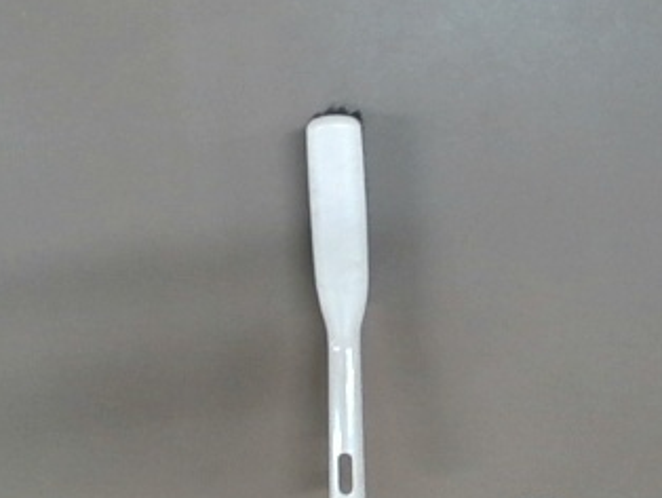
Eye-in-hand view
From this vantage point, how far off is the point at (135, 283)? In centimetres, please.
64.4
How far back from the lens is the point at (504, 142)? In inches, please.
23.9
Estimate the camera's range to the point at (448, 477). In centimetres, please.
66.0
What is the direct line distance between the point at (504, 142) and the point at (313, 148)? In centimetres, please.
14.5
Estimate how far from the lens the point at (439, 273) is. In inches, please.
24.8
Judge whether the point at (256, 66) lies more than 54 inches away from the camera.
No.
